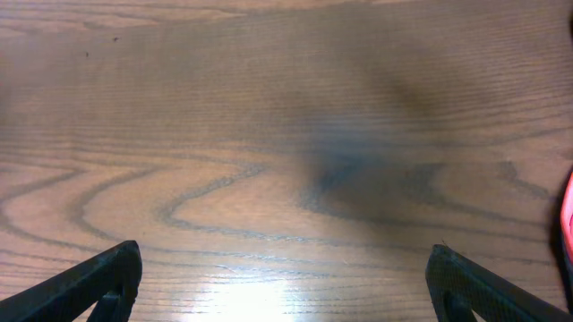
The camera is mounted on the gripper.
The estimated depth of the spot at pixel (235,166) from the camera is 28.1 cm.
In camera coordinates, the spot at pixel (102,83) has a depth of 33.0 cm.
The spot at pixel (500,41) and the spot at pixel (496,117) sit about 8.2 cm from each other.
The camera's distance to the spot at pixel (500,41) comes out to 28.2 cm.
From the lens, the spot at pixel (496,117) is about 26.1 cm away.
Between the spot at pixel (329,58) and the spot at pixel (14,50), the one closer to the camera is the spot at pixel (329,58).
